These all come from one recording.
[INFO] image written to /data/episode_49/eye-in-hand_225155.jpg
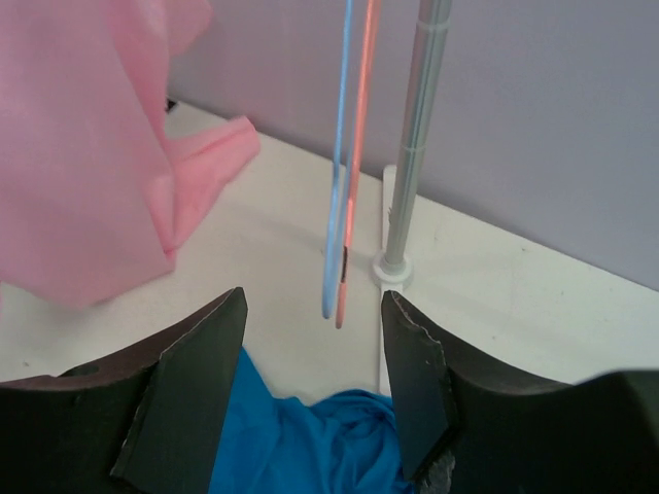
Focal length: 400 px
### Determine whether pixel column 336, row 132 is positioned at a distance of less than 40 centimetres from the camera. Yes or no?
No.

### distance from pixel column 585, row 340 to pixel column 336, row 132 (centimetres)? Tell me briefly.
Best guess: 46.5 centimetres.

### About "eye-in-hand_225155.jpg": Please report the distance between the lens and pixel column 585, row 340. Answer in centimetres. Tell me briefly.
Its depth is about 53.6 centimetres.

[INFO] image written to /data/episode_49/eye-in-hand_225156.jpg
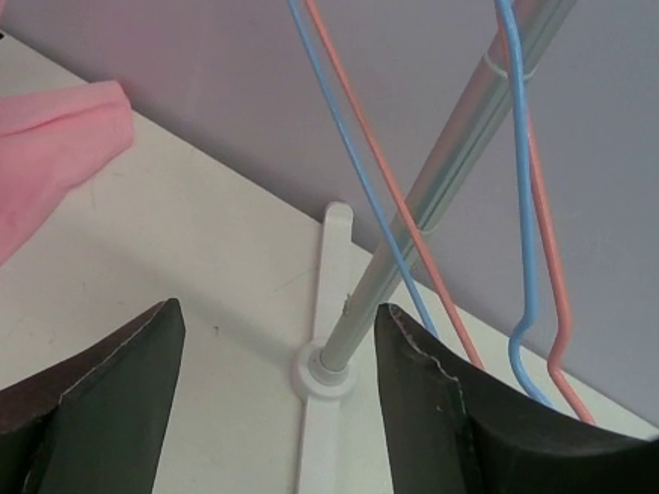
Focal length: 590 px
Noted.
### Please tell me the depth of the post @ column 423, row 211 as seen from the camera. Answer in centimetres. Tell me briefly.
Approximately 31.6 centimetres.

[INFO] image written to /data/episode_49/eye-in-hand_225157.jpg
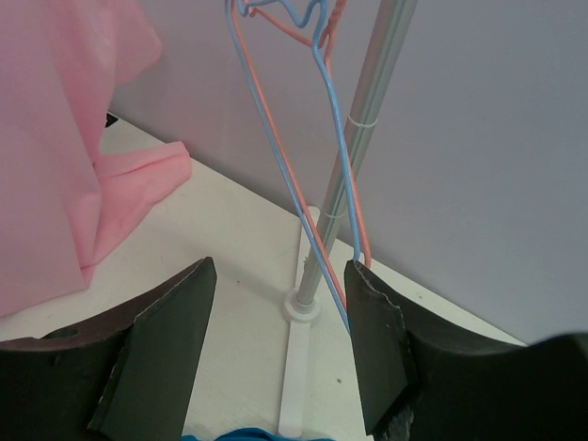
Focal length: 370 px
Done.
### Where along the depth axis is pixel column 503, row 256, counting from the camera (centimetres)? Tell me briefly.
Approximately 51.8 centimetres.

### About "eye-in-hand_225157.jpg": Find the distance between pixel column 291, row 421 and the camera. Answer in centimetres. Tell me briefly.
Its depth is about 45.2 centimetres.

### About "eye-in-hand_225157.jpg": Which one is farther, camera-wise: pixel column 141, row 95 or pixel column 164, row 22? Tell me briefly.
Pixel column 141, row 95 is further away.

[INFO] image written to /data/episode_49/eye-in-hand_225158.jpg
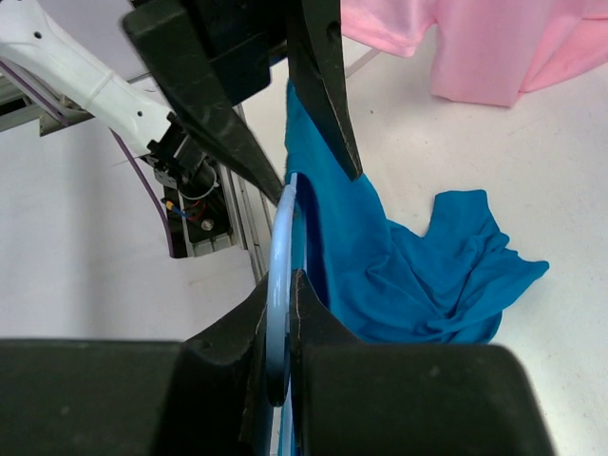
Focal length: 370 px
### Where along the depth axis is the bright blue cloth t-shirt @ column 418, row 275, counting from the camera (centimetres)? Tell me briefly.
47.2 centimetres or so.

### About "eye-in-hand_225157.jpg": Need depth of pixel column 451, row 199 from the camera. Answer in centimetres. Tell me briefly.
I'd say 50.1 centimetres.

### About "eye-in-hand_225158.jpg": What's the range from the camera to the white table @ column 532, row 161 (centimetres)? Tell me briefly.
Close to 52.8 centimetres.

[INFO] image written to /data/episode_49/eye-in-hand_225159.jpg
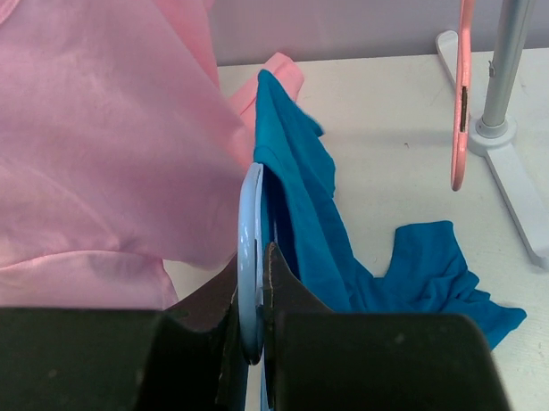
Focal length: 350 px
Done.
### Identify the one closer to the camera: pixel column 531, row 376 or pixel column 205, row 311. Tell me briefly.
Pixel column 205, row 311 is closer to the camera.

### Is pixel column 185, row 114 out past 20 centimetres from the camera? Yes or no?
Yes.

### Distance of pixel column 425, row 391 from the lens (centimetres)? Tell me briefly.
Somewhere near 3.1 centimetres.

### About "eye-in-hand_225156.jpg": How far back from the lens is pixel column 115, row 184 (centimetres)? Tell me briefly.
58.8 centimetres from the camera.

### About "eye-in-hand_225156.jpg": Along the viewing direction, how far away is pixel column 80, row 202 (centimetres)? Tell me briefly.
About 56.6 centimetres from the camera.

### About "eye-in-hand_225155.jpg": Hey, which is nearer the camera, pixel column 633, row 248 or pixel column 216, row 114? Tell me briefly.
I'd say pixel column 633, row 248.

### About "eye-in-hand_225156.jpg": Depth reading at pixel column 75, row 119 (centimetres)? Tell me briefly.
Roughly 60.6 centimetres.

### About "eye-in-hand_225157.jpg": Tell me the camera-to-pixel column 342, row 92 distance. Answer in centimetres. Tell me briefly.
Looks like 48.4 centimetres.

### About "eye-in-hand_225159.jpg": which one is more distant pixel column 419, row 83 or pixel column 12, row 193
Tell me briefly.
Pixel column 419, row 83.

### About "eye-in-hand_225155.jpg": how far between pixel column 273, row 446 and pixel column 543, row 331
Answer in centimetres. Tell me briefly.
38.2 centimetres or so.

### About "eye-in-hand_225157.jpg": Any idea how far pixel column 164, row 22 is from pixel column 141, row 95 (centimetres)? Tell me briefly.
Close to 17.1 centimetres.

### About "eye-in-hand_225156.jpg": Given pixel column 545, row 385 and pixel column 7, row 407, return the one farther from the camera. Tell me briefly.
The more distant is pixel column 545, row 385.

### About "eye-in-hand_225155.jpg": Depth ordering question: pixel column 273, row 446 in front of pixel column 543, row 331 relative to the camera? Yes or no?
Yes.

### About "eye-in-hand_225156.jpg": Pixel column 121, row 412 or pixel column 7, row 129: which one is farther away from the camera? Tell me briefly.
I think pixel column 7, row 129.

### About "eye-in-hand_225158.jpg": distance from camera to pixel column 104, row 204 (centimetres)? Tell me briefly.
It's 64.6 centimetres away.

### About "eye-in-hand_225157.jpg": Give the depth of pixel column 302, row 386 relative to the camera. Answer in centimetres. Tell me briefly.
47.9 centimetres, roughly.

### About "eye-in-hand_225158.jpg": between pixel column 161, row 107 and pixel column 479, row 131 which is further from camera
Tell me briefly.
Pixel column 479, row 131 is more distant.

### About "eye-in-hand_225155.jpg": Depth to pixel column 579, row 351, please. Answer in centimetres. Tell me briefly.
About 52.8 centimetres from the camera.

